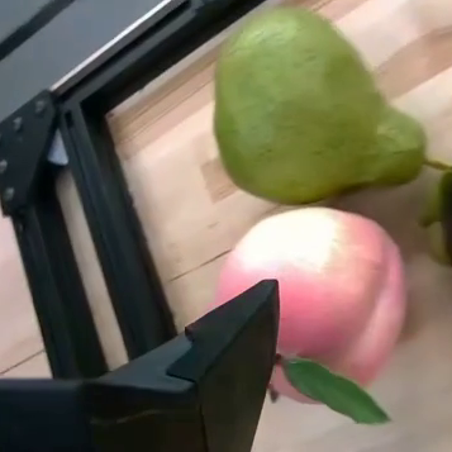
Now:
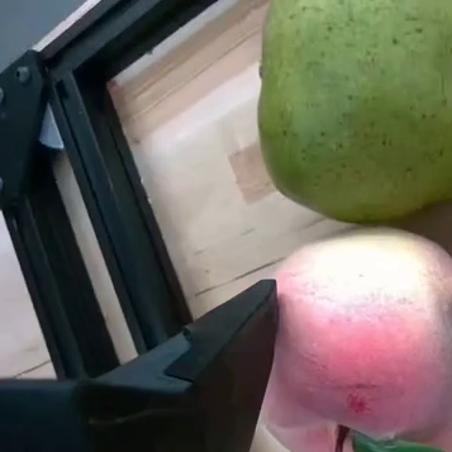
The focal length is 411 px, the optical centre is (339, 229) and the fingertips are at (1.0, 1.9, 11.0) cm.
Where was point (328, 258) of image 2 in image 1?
[266, 229]
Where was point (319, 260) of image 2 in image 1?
[259, 231]
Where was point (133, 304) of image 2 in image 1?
[120, 296]
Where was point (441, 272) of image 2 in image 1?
[357, 234]
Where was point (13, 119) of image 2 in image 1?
[27, 142]
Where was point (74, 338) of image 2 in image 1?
[68, 333]
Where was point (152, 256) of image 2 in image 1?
[136, 252]
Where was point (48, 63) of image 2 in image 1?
[59, 100]
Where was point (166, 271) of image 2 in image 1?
[147, 264]
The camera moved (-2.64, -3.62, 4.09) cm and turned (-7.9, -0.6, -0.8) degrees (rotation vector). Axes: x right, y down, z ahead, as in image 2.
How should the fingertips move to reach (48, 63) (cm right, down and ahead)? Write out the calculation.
Match in image 1: (59, 100)
Lens distortion: small
With the camera's turn undone = (59, 100) rotated by (7.9, 0.6, 0.8) degrees = (52, 32)
Parallax in y = 32 - 63 = -31 px
Pixels from centre = 32 - 229 = -197 px
Depth = (focal length × move down - pixels from centre × move ahead) / parallax = (411 × (-3.62) - (-197) × 4.09) / (-31) = (-1487.82 - (-805.73)) / (-31) = -682.09 / (-31) = 22.0 cm
Right of the camera ≈ -15.8 cm
Down from the camera ≈ -9.0 cm
From the fingertips = (right, down, depth) - fingertips = (-15.8, -9.0, 22.0) - (1.0, 1.9, 11.0) = (-16.8, -10.9, 11.0) cm
If I closed now, would that point be between the fingertips? no
